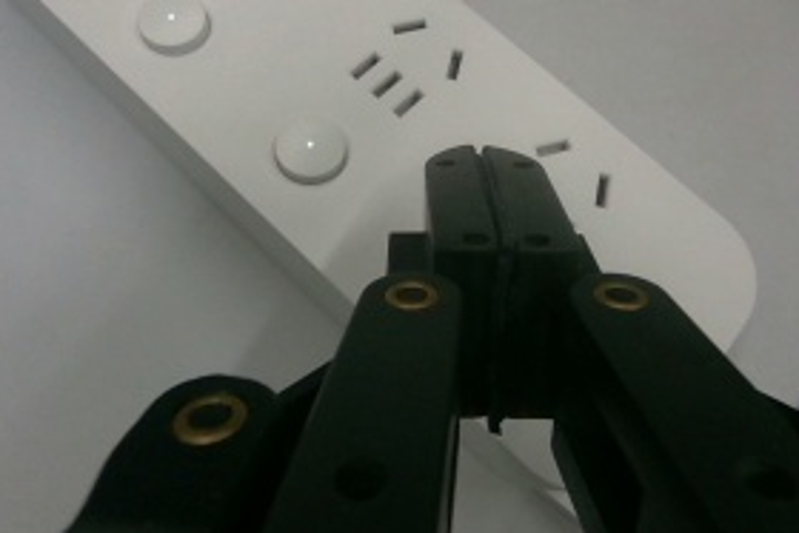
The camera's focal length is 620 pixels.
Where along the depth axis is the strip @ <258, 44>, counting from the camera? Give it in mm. Around 136 mm
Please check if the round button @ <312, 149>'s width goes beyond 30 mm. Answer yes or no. No
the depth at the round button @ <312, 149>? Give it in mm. Around 128 mm
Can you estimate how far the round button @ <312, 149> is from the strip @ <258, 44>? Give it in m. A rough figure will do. Around 0.03 m
